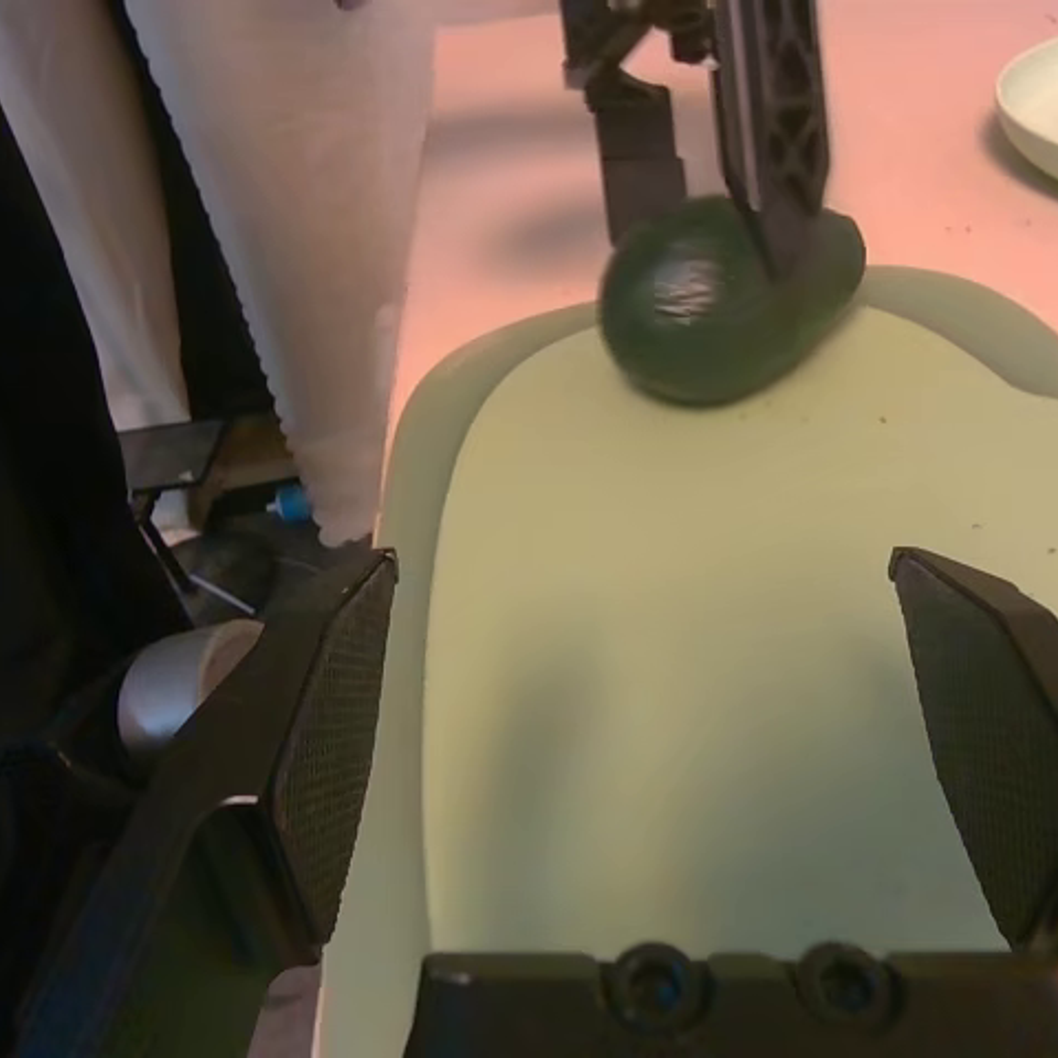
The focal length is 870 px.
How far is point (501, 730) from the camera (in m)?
0.192
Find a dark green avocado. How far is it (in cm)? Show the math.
Location: (699, 329)
Edge pixels: (603, 287), (836, 319)
Size in the image = sqrt((836 - 603)^2 + (319 - 287)^2) = 235 px
Real size ≈ 7.3 cm
Depth = focal length * real size / size in the image = 870 * 7.3 / 235 = 27.0 cm
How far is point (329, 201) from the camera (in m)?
0.823
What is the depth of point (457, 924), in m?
0.162
